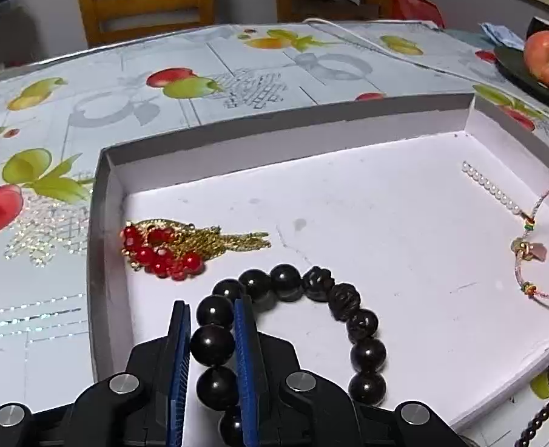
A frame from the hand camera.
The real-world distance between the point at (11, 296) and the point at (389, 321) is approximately 19 cm.
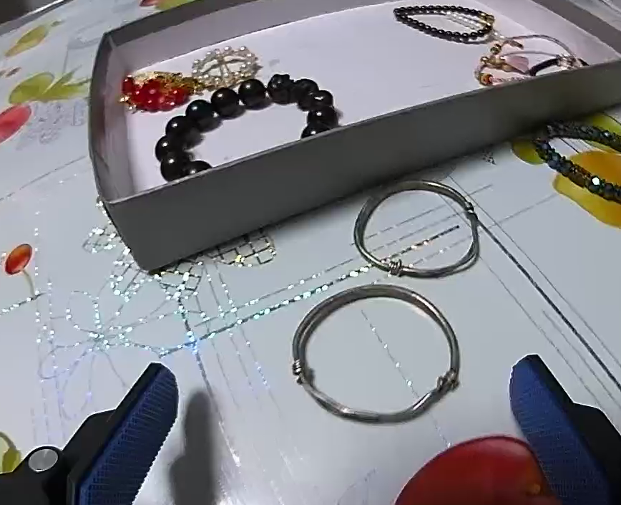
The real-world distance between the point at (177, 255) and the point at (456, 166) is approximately 12 cm.
